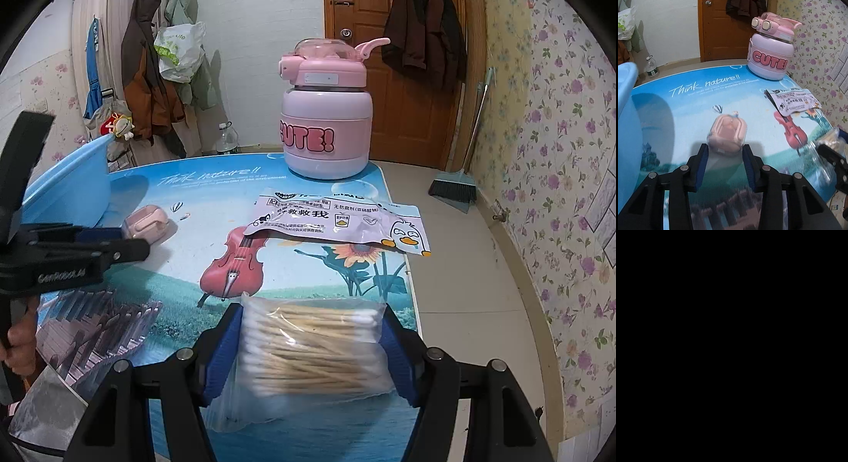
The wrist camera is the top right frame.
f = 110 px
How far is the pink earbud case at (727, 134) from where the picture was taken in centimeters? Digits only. 11.4
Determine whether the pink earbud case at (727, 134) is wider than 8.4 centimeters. No.
